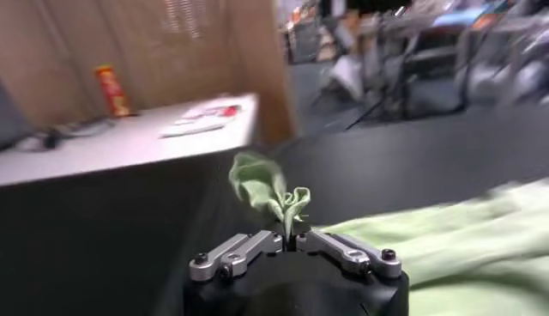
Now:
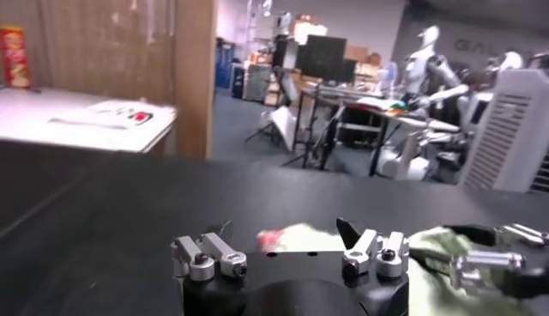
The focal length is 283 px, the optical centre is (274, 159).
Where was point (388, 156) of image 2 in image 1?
[480, 76]
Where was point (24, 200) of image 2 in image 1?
[186, 213]
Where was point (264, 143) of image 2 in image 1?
[331, 102]
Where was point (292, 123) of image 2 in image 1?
[355, 71]
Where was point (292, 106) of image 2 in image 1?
[352, 54]
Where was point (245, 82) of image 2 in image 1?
[293, 45]
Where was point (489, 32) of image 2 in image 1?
out of view
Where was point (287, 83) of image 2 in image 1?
[340, 31]
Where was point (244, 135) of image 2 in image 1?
[309, 99]
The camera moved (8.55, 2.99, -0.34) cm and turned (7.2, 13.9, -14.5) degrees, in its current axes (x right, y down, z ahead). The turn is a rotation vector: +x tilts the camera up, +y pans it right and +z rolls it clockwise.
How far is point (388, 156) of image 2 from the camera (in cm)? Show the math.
Same point in image 1: (480, 76)
Lens distortion: small
Corrected for the turn = (480, 76) rotated by (-7.2, -13.9, 14.5) degrees = (395, 159)
Disparity in x = 395 - 388 = 7 px, too small to triangulate
Depth ~ 292.6 cm
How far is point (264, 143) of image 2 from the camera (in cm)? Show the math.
Same point in image 1: (331, 102)
Lens distortion: small
Corrected for the turn = (331, 102) rotated by (-7.2, -13.9, 14.5) degrees = (269, 146)
Disparity in x = 269 - 264 = 5 px, too small to triangulate
Depth ~ 357.7 cm
